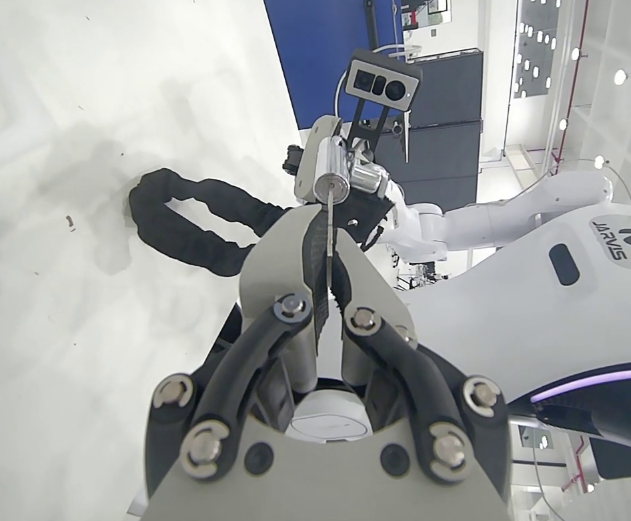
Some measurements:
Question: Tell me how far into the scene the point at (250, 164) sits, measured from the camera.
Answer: 48 cm

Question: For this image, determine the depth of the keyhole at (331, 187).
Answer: 16 cm

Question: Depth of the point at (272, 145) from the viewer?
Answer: 55 cm

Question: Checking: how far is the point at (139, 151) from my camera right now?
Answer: 29 cm

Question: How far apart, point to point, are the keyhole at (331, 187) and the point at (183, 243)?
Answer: 15 cm

